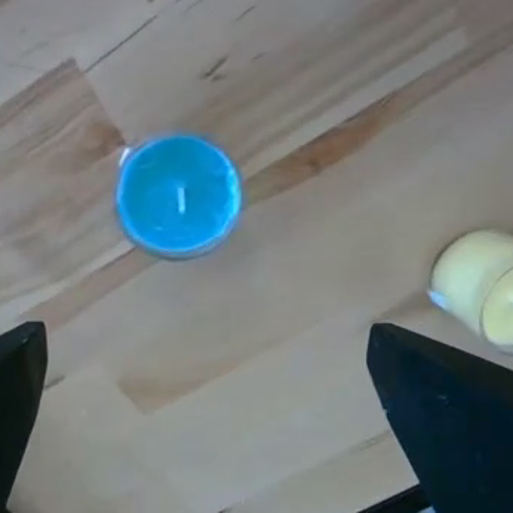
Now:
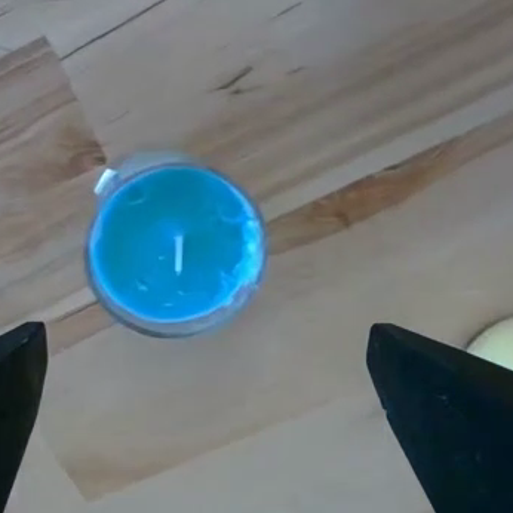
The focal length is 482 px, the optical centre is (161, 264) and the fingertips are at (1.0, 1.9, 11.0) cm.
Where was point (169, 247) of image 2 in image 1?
[174, 197]
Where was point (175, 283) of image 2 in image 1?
[182, 222]
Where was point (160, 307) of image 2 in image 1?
[174, 241]
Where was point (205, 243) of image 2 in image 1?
[200, 192]
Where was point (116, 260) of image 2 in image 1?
[137, 210]
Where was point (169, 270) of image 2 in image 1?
[177, 213]
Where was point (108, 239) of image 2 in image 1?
[130, 195]
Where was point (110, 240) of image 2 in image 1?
[131, 196]
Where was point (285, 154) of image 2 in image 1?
[261, 120]
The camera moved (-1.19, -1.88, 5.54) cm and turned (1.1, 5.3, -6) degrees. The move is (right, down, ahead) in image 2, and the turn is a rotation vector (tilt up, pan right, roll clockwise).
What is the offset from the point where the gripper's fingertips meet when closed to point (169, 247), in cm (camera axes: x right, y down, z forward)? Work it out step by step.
In image 1: (174, 197)
Lens distortion: small
Without the rotation = (174, 197) rotated by (-1.1, -5.3, 6) degrees = (136, 206)
Parallax in y = 206 - 247 = -41 px
Pixels from centre = 206 - 264 = -58 px
Depth = (focal length × move down - pixels from centre × move ahead) / parallax = (482 × (-1.88) - (-58) × 5.54) / (-41) = (-906.16 - (-321.32)) / (-41) = -584.84 / (-41) = 14.3 cm
Right of the camera = (x - centre x) × depth / focal length = (169 - 161) × 14.3 / 482 = 0.2 cm
Down from the camera = (y - centre y) × depth / focal length = (247 - 264) × 14.3 / 482 = -0.5 cm
Offset = (right, down, depth) - fingertips = (0.2, -0.5, 14.3) - (1.0, 1.9, 11.0) = (-0.8, -2.4, 3.3) cm
Is that point where the fingertips would close? no
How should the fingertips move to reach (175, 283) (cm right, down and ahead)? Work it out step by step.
In image 1: (182, 222)
Lens distortion: small
Without the rotation = (182, 222) rotated by (-1.1, -5.3, 6) degrees = (141, 231)
Parallax in y = 231 - 283 = -52 px
Pixels from centre = 231 - 264 = -33 px
Depth = (focal length × move down - pixels from centre × move ahead) / parallax = (482 × (-1.88) - (-33) × 5.54) / (-52) = (-906.16 - (-182.82)) / (-52) = -723.34 / (-52) = 13.9 cm
Right of the camera = (x - centre x) × depth / focal length = (175 - 161) × 13.9 / 482 = 0.4 cm
Down from the camera = (y - centre y) × depth / focal length = (283 - 264) × 13.9 / 482 = 0.5 cm
Offset = (right, down, depth) - fingertips = (0.4, 0.5, 13.9) - (1.0, 1.9, 11.0) = (-0.6, -1.4, 2.9) cm
Is that point where the fingertips would close? no
